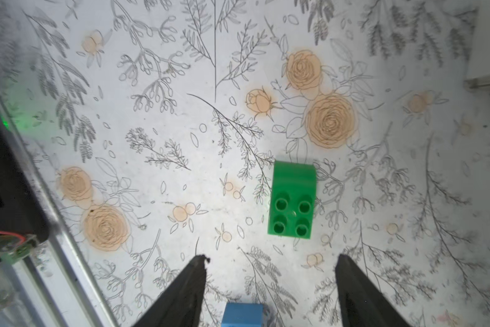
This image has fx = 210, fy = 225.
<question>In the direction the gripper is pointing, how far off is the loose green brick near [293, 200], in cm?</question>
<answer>5.2 centimeters.</answer>
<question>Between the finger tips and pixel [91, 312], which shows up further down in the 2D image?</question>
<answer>Pixel [91, 312].</answer>
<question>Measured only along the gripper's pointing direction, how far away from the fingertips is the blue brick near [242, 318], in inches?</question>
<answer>1.2 inches.</answer>
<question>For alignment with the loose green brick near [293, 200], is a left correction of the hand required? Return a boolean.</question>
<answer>False</answer>
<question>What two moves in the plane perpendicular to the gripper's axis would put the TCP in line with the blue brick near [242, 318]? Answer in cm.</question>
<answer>2.4 centimeters left, 10.2 centimeters down.</answer>
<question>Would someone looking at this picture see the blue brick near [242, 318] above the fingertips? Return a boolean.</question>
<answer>False.</answer>
